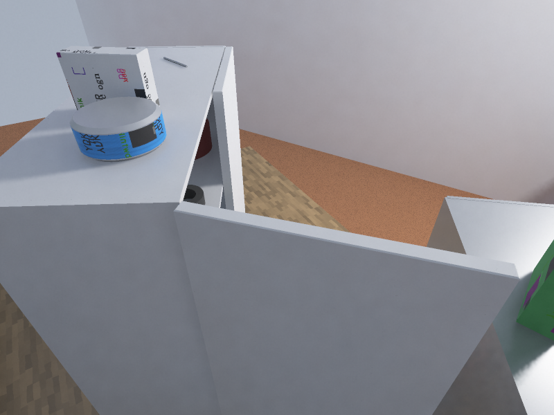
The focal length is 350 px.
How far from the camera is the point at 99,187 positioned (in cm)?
30.0

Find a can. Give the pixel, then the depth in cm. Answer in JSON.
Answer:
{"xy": [118, 128], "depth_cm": 31.5}

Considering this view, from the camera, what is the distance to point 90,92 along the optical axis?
1.300 feet

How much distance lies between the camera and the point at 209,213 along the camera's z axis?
27.3 cm

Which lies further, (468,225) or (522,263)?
(468,225)

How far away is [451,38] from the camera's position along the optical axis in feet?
7.730

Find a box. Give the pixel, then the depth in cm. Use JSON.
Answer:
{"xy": [107, 73], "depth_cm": 38.0}

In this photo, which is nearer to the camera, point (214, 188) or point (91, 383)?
point (91, 383)

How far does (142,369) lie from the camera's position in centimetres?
44.3

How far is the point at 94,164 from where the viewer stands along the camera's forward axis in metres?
0.330

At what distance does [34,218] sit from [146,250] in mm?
91

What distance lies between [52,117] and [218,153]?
0.949 feet

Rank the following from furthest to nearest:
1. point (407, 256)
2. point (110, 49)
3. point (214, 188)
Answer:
point (214, 188) → point (110, 49) → point (407, 256)

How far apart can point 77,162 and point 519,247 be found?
511 millimetres

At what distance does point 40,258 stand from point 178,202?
0.147 metres

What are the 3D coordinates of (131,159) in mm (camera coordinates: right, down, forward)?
(-140, -46, 337)

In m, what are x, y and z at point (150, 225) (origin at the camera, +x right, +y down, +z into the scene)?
(-0.108, 0.016, 0.298)

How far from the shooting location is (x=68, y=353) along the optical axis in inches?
16.32

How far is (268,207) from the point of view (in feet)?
4.236
